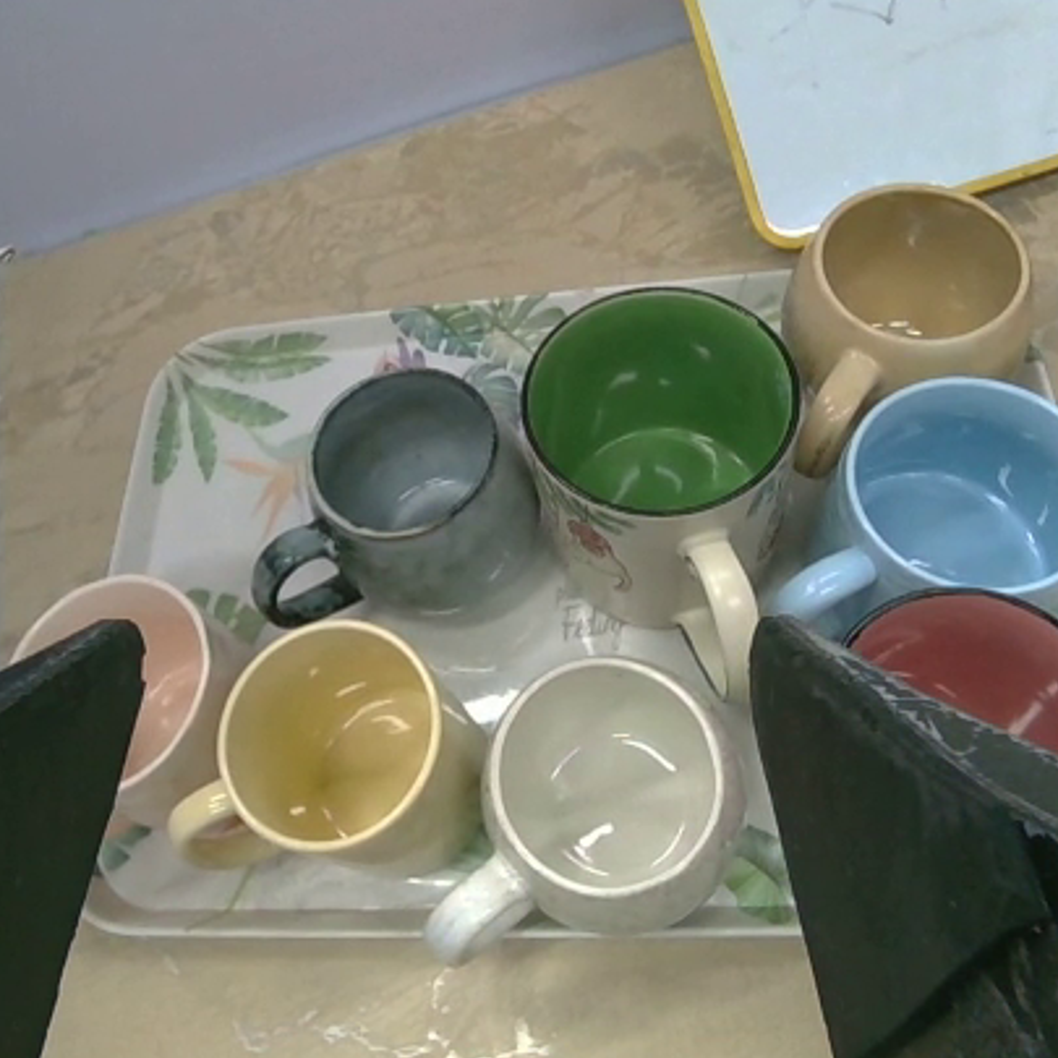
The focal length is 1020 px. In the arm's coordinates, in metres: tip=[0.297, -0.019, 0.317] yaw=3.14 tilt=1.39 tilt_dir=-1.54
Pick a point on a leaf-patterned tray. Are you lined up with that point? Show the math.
Leaf-patterned tray: at (233, 408)
Where the gripper would land, going straight down: (590, 890)
Offset right in the picture ≈ -0.187 m
Offset up in the picture ≈ 0.264 m
Picture right, in the arm's axes = (cos(yaw), sin(yaw)) = (cos(3.14), sin(3.14)) = (-1.000, 0.002)
Picture up, in the arm's axes = (-sin(yaw), cos(yaw)) = (-0.002, -1.000)
Move = offset right · picture right + offset up · picture up = -0.187 · (-1.000, 0.002) + 0.264 · (-0.002, -1.000) = (0.186, -0.264) m
Goal = tip + move = (0.297, -0.019) + (0.186, -0.264) = (0.483, -0.283) m
Length of the move = √(0.186² + (-0.264)²) = 0.323 m
Lined up (within 0.02 m)? 0.323 ≥ 0.02, so no
